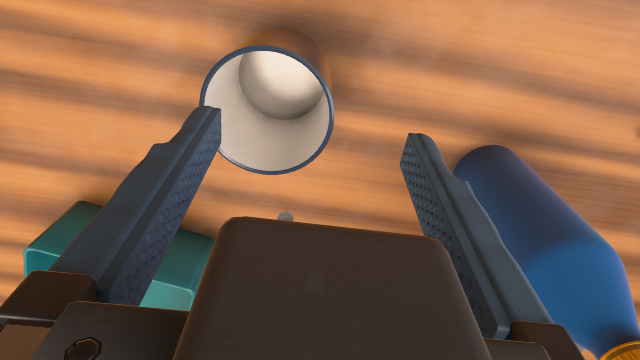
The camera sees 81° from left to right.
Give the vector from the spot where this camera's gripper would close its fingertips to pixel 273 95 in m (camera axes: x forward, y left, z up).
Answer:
(0.141, 0.035, 0.050)

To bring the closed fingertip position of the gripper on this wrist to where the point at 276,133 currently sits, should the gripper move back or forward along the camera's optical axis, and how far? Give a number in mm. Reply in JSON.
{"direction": "forward", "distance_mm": 126}

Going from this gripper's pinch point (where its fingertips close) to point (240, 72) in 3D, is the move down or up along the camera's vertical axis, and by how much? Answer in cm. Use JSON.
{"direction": "up", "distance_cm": 6.7}

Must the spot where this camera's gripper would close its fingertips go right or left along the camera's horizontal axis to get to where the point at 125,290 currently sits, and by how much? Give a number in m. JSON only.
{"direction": "left", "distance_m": 0.040}

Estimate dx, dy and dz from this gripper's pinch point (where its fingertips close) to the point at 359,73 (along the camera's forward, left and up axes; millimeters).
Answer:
(137, -35, 67)

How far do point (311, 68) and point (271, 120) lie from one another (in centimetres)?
11.1

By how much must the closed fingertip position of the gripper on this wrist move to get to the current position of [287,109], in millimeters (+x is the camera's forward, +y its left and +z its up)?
(147, 24, 40)

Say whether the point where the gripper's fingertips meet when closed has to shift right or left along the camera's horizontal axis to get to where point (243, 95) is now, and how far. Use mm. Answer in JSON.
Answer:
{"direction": "left", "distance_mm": 60}

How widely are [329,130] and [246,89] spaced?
0.112 meters

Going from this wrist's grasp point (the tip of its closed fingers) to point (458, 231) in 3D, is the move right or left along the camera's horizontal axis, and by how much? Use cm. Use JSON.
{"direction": "right", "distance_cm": 4.3}

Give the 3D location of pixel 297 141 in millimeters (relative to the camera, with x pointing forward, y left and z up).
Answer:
(274, 16, 28)

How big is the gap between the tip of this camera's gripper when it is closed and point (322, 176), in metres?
0.184

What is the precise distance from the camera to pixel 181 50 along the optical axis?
29.8 centimetres

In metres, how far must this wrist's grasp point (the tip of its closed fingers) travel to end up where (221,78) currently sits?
0.111

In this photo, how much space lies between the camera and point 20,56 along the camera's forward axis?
30.3cm

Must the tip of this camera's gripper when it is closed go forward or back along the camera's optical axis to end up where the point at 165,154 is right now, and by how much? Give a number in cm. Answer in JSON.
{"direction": "back", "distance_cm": 4.6}

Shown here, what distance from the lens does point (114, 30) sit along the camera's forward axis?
292 millimetres

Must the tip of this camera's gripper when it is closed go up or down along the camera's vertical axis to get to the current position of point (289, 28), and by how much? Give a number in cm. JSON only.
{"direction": "up", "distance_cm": 9.5}

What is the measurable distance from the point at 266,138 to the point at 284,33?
75 millimetres

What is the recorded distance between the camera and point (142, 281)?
0.091 m
